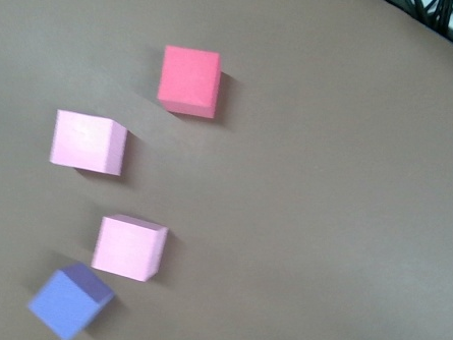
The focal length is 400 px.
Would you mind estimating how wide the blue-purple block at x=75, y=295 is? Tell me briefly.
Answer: I'd estimate 3.0 in.
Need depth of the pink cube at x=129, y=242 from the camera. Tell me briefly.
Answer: Roughly 17.4 in.
